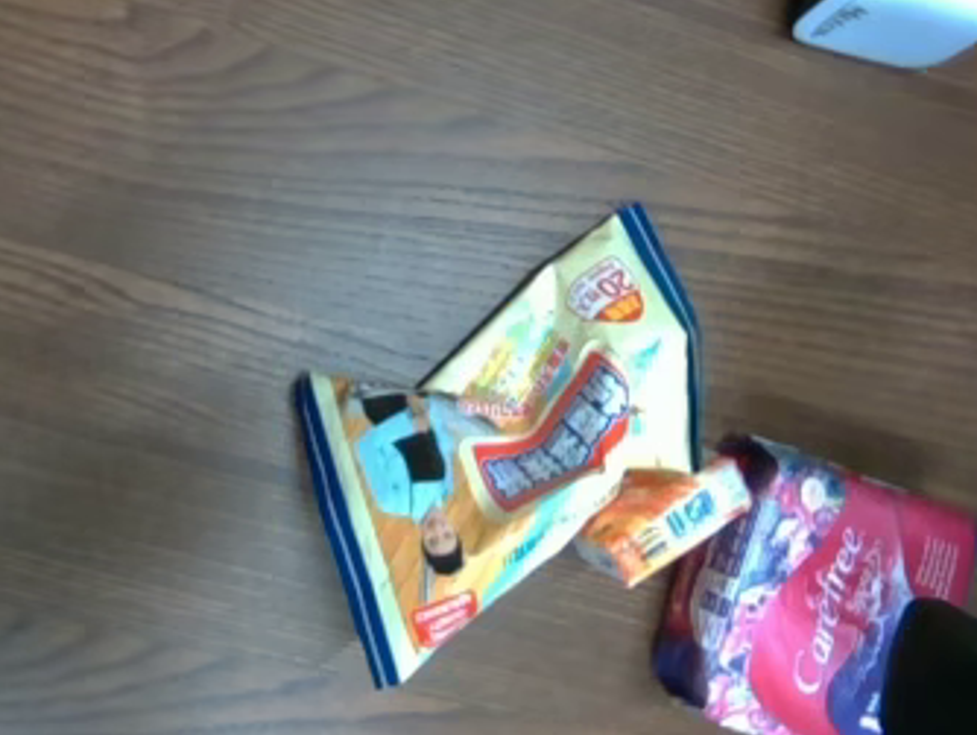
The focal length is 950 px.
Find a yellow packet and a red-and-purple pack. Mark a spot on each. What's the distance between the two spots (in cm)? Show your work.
Yellow packet: pixel (472, 464), depth ≈ 42.1 cm
Red-and-purple pack: pixel (843, 549), depth ≈ 44.0 cm
Gap in the image plane ≈ 18.0 cm
Depth gap = 44.0 − 42.1 = 1.9 cm
Total distance = √(gap in the image plane² + depth gap²) = √(18.0² + 1.9²) = 18.1 cm
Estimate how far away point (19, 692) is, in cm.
42.8
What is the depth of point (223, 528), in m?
0.447
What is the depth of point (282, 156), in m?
0.458
